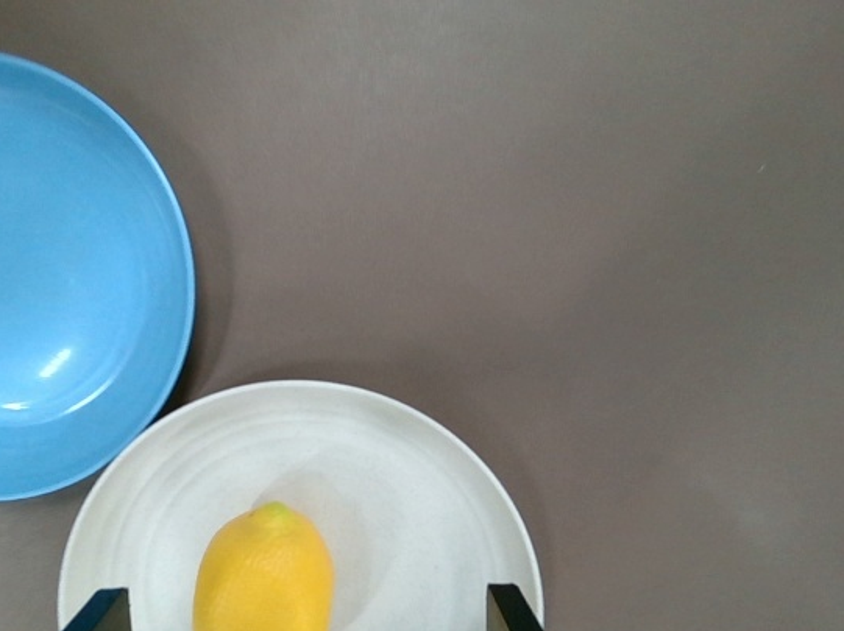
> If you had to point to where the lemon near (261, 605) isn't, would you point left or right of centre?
right
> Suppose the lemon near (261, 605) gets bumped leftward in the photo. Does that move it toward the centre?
no
